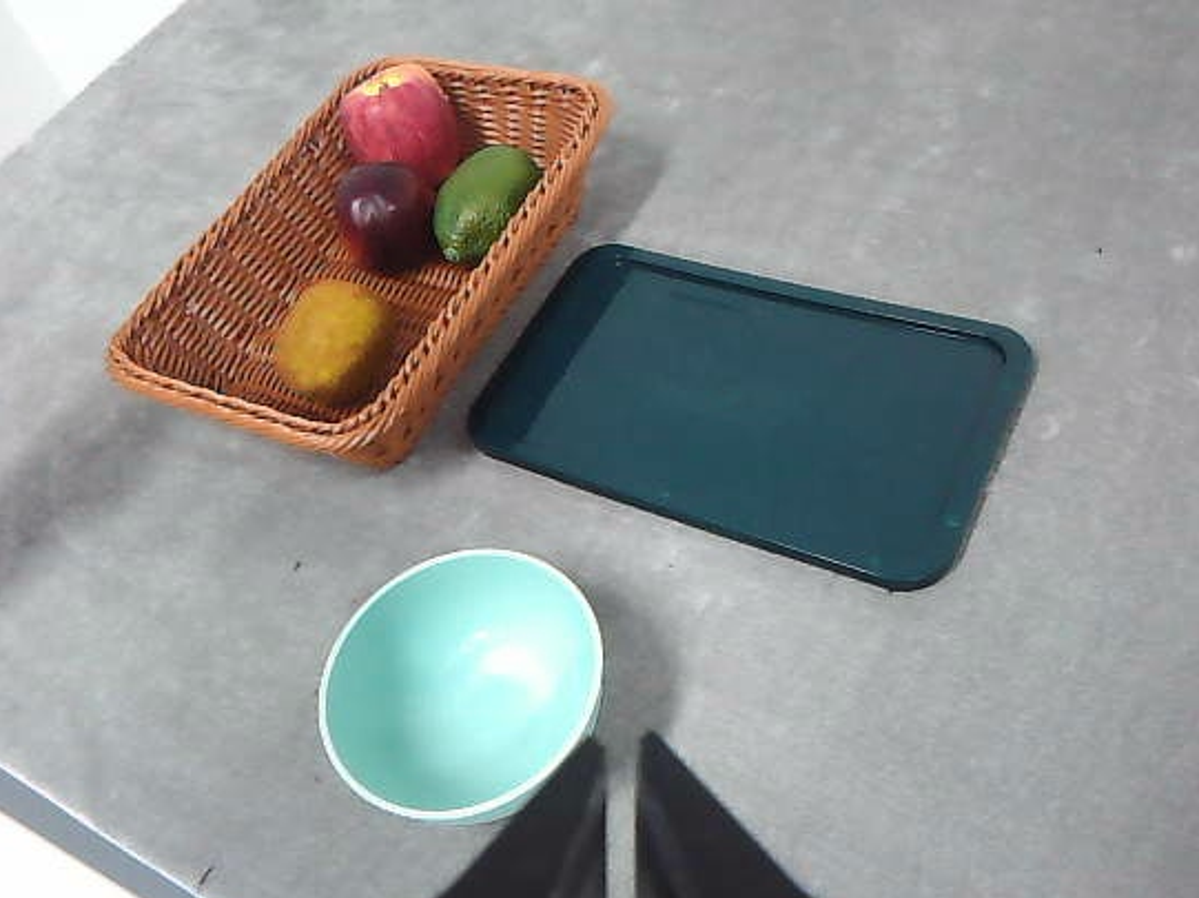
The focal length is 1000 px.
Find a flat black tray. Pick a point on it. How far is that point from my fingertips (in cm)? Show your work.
Where the fingertips would meet: pixel (624, 769), depth ≈ 12.3 cm
Flat black tray: pixel (752, 411), depth ≈ 52.1 cm
Forward = object depth - fingertip depth = 52.1 - 12.3 = 39.8 cm
Right of the fingertips ≈ 7.0 cm
Down from the fingertips ≈ -9.1 cm
Straight-line distance = √(forward² + right² + down²) = √(39.8² + 7.0² + (-9.1)²) = 41.4 cm
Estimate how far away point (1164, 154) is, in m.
0.571
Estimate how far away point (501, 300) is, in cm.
57.0
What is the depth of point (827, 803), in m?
0.409
